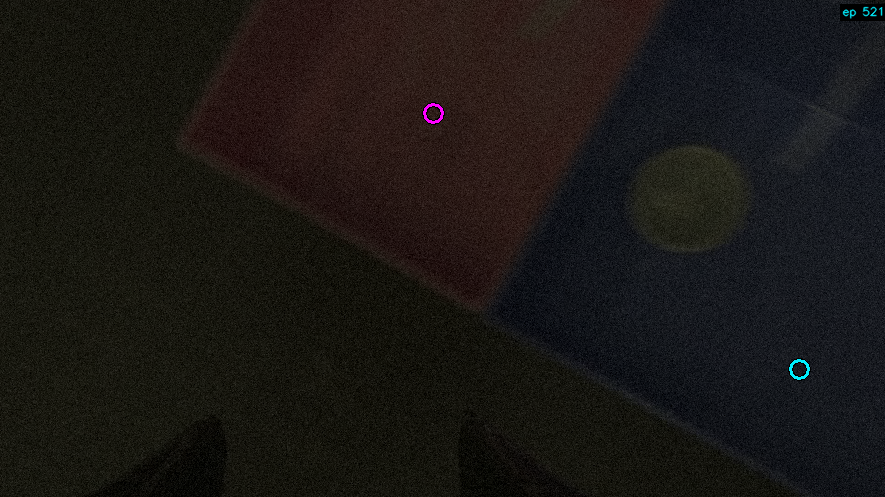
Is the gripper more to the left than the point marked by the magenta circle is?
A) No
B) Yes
B) Yes

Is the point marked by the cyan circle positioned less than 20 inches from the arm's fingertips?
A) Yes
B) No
A) Yes

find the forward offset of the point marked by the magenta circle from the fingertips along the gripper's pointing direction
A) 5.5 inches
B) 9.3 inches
B) 9.3 inches

